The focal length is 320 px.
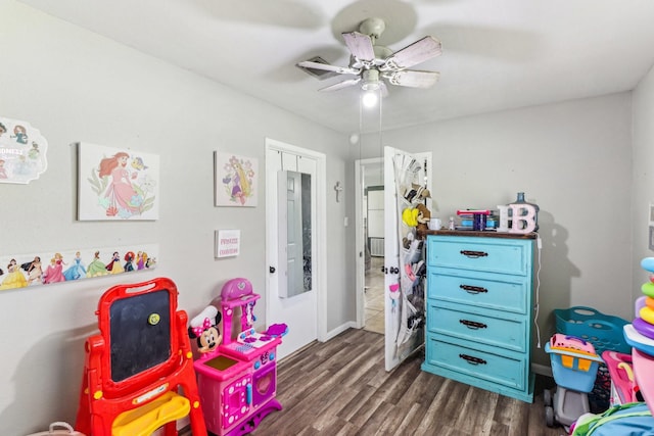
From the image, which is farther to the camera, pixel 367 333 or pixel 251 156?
pixel 367 333

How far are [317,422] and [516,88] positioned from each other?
289 cm

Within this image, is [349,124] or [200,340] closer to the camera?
[200,340]

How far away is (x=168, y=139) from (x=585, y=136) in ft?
10.8

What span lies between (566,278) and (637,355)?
1799mm

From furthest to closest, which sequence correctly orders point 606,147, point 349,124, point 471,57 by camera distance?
point 349,124, point 606,147, point 471,57

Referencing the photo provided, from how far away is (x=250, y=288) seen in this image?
2475 millimetres

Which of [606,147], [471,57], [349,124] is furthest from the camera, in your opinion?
[349,124]

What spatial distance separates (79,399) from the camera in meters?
1.67

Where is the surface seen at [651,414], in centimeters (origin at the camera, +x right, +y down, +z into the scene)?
(91, 55, 89)

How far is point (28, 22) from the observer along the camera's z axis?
1521 mm

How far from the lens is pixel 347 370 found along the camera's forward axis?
2.90 meters

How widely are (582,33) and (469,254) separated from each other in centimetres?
163

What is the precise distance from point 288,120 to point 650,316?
9.14 ft

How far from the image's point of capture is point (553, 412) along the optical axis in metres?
2.15

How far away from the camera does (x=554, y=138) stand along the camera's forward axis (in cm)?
280

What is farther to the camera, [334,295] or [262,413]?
[334,295]

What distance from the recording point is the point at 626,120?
2543 millimetres

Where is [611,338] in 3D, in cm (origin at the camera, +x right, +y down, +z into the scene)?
(208, 88, 232)

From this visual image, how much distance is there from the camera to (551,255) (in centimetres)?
281

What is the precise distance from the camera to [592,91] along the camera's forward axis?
2525mm

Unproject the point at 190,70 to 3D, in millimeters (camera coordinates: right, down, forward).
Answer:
(-946, -1021, 2199)

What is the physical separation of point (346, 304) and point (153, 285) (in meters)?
2.59
